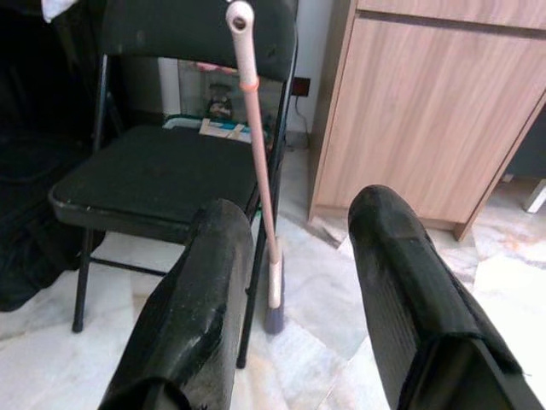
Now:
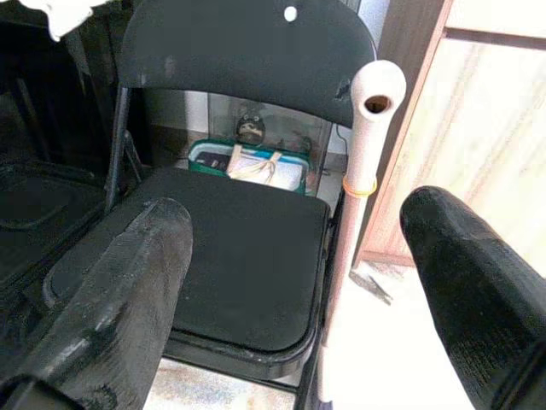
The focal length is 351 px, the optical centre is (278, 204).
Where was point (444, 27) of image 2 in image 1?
[356, 9]
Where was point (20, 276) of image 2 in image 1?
[21, 214]
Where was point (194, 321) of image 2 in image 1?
[160, 212]
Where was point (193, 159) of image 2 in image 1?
[167, 128]
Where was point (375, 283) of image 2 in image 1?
[326, 232]
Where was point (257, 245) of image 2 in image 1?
[210, 171]
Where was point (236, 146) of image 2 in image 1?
[205, 119]
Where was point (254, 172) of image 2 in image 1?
hidden
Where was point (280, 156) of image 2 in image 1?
[242, 128]
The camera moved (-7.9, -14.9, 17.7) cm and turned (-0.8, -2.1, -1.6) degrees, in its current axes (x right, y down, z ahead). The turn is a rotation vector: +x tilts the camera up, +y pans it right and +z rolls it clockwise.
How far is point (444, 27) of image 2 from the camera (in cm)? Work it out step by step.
In image 1: (356, 9)
Lens distortion: small
With the camera's turn undone = (356, 9) rotated by (0.8, 2.1, 1.6) degrees = (376, 3)
Disparity in x = 376 - 444 = -68 px
Pixels from centre = 376 - 278 = 98 px
Depth = (focal length * move right - pixels from centre * move ahead) / disparity = (351 * (-7.9) - 98 * 17.7) / (-68) = (-2772.9 - 1734.6) / (-68) = -4507.5 / (-68) = 66.3 cm
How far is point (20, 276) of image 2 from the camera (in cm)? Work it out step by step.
In image 1: (21, 214)
Lens distortion: small
With the camera's turn undone = (21, 214) rotated by (0.8, 2.1, 1.6) degrees = (40, 202)
Disparity in y = 202 - 276 = -74 px
Pixels from centre = 202 - 204 = -2 px
Depth = (focal length * move down - pixels from centre * move ahead) / disparity = (351 * (-14.9) - (-2) * 17.7) / (-74) = (-5229.9 - (-35.4)) / (-74) = -5194.5 / (-74) = 70.2 cm
